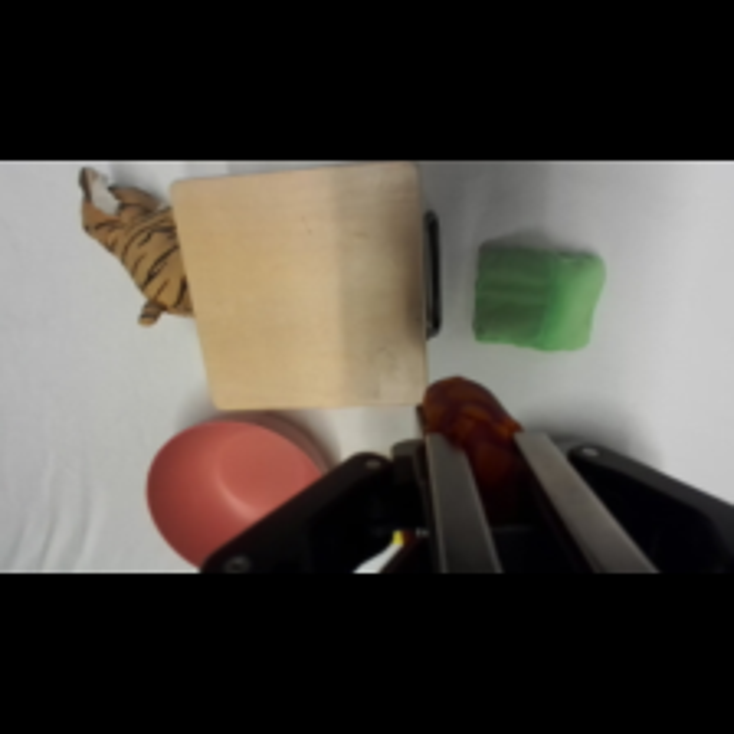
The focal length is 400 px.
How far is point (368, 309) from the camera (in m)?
0.250
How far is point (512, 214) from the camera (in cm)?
32.2
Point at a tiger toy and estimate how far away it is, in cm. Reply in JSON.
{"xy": [132, 224], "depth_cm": 29.4}
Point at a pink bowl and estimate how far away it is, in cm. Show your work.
Position in the image: (211, 483)
Opposite edges: (158, 523), (290, 426)
Apparent size = √((290 − 158)² + (523 − 426)²) = 164 px
Real size ≈ 16.0 cm
Depth = focal length × real size / apparent size = 400 × 16.0 / 164 = 39.0 cm
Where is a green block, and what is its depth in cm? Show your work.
Position in the image: (535, 299)
Opposite edges: (476, 292), (593, 305)
Apparent size = √((593 − 476)² + (305 − 292)²) = 118 px
Real size ≈ 8.9 cm
Depth = focal length × real size / apparent size = 400 × 8.9 / 118 = 30.2 cm
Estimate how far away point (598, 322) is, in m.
0.343
